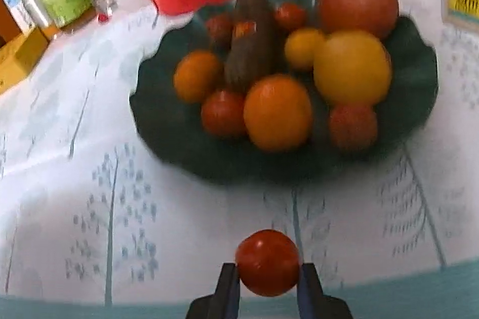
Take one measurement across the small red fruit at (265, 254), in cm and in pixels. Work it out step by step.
Actual size: about 2.8 cm
Opposite edges: (259, 230), (277, 296)
Apparent size = sqrt((277 - 259)^2 + (296 - 230)^2) = 68 px
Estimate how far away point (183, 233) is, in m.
0.190
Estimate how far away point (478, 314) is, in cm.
13.5
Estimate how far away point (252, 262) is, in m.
0.116
